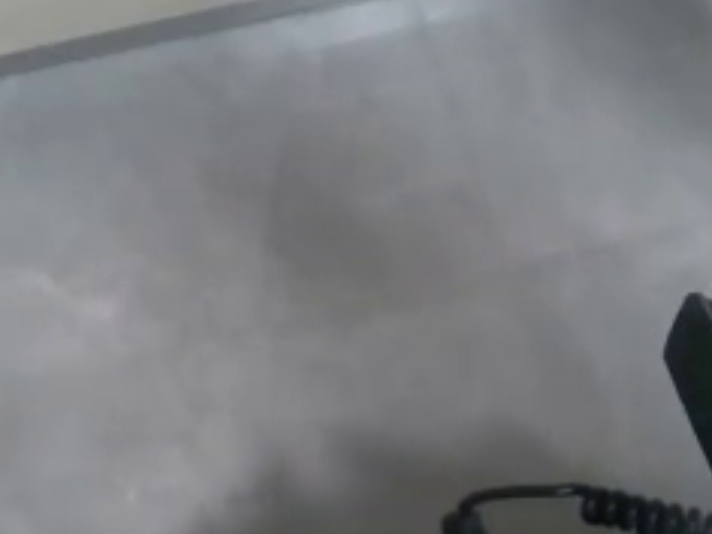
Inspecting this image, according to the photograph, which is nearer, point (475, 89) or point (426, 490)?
point (426, 490)

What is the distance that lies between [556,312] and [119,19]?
0.408 meters

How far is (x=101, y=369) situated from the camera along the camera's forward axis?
29.28 inches

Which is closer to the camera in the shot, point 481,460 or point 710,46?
point 481,460

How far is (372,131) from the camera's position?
2.765 feet

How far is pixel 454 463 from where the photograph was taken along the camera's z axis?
0.765 m

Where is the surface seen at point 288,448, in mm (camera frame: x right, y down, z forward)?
(-56, 140, 749)

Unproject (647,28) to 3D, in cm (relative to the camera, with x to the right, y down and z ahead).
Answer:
(24.7, -20.4, 91.5)

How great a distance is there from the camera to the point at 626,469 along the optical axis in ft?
2.571

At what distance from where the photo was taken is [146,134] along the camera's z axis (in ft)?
2.649

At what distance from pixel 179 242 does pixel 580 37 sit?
0.395 m

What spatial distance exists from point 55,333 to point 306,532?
0.249 m

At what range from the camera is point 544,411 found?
0.789 metres

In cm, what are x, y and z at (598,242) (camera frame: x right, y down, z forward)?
(19.4, -1.7, 84.3)

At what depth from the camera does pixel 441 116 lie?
2.813ft

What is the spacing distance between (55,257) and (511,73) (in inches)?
16.36

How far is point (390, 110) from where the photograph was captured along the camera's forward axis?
2.792ft

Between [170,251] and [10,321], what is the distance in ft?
0.452

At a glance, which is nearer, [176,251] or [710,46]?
[176,251]

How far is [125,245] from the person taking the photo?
2.549 feet

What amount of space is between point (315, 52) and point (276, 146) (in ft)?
0.300
